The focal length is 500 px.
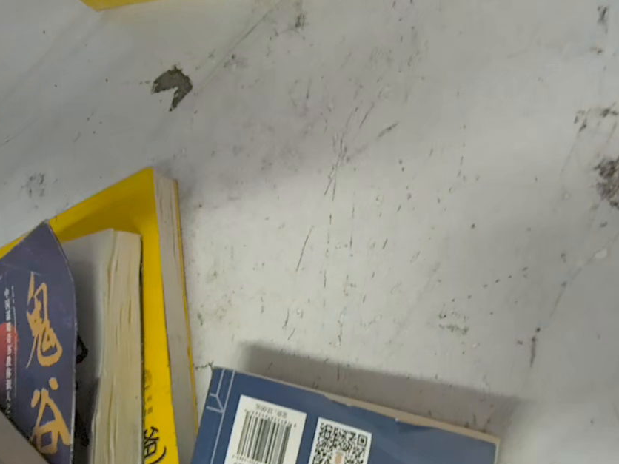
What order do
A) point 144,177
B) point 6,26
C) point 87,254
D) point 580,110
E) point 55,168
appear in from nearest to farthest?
point 580,110
point 87,254
point 144,177
point 55,168
point 6,26

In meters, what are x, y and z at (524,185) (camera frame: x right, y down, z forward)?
(0.092, -0.018, 0.203)

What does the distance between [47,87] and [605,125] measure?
36.5 centimetres

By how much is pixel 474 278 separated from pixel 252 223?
12.1 cm

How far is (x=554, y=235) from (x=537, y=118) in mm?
50

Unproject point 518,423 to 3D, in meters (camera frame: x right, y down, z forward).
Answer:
(0.082, 0.070, 0.178)

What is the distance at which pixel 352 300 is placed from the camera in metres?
0.229

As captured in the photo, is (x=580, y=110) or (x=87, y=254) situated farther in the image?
(x=87, y=254)

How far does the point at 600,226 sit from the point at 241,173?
0.182m

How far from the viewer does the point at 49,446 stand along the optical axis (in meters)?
0.248

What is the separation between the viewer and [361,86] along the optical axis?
0.258 meters

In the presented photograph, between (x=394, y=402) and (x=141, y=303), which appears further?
(x=141, y=303)

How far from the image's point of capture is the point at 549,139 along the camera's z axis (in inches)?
7.99

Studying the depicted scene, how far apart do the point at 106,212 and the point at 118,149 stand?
5.3 centimetres

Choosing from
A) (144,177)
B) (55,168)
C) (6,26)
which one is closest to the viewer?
(144,177)

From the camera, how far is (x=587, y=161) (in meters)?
0.192

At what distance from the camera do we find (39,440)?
0.254m

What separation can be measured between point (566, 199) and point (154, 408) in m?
0.210

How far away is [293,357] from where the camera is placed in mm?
236

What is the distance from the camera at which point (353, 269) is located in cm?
23.3

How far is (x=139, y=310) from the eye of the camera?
268mm

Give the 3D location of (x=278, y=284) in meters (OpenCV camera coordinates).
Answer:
(-0.014, 0.025, 0.251)

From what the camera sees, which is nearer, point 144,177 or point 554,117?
point 554,117
